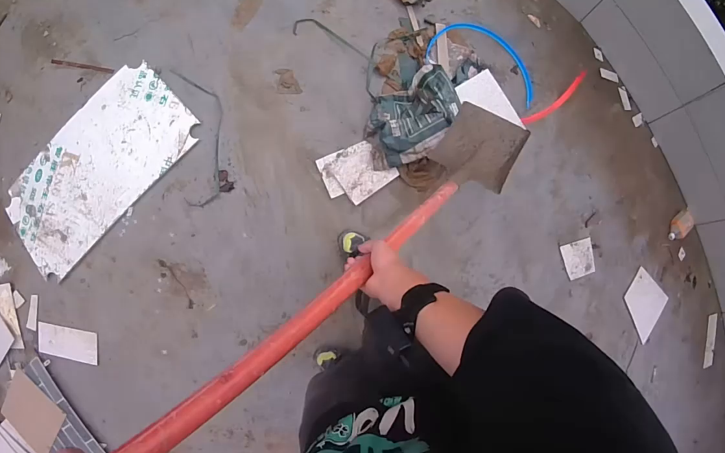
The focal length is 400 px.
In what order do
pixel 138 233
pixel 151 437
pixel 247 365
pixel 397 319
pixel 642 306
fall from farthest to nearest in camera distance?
1. pixel 642 306
2. pixel 138 233
3. pixel 397 319
4. pixel 247 365
5. pixel 151 437

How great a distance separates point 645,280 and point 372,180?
1.373 meters

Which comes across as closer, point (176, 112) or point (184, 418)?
point (184, 418)

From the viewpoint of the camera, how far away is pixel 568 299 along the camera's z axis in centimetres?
144.2

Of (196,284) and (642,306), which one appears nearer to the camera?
(196,284)

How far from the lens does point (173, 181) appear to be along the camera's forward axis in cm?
130.2

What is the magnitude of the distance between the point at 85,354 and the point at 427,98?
1607 mm

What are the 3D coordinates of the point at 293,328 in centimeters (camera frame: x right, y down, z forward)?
(-8.0, 12.3, 46.1)

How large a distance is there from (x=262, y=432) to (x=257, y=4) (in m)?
1.669

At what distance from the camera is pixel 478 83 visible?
1452 mm

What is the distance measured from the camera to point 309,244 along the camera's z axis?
1341mm

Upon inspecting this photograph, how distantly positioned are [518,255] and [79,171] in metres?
1.722

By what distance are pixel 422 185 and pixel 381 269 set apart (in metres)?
0.887

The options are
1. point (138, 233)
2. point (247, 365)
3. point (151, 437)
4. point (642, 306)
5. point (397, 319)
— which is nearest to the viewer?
point (151, 437)

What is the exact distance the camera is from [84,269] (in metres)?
1.233

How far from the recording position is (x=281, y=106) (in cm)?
137.4

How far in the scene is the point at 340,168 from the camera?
136.1cm

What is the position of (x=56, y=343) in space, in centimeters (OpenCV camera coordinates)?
(-120.0, 50.4, 119.6)

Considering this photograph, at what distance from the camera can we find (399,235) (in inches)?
27.52

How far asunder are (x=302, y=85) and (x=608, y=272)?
1489 mm

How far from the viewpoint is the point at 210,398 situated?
35.7 centimetres

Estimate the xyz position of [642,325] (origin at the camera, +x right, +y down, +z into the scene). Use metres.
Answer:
(1.324, 0.483, 1.487)

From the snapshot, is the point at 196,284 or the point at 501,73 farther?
the point at 501,73
